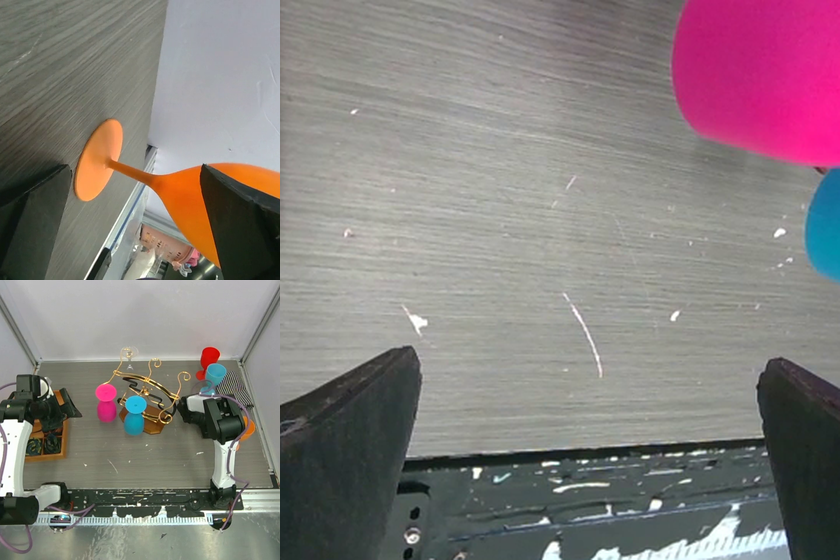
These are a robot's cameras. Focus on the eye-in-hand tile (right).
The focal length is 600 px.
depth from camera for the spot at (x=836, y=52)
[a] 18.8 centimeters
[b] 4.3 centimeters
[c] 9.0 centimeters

a

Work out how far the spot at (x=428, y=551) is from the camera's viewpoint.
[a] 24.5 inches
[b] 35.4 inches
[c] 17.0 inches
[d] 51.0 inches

c

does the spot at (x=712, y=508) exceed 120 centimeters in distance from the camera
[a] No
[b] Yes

a

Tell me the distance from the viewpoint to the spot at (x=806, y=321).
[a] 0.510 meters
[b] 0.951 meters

a

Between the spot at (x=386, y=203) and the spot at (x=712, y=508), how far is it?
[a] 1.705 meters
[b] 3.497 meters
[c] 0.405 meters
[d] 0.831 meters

c

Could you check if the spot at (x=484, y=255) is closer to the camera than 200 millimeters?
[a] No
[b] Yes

a

